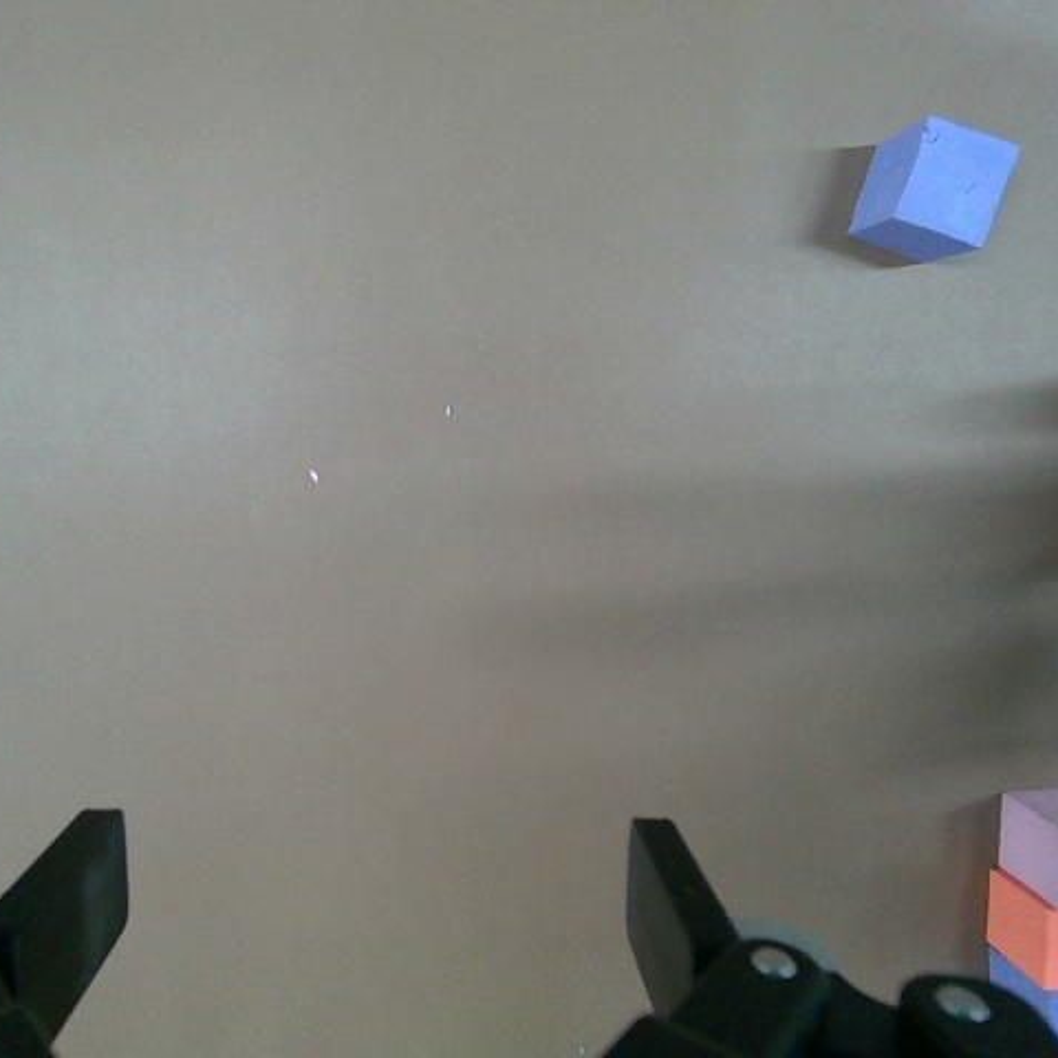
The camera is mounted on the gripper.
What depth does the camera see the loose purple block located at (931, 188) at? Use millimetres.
~510 mm
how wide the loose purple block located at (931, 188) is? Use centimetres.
~8.8 cm
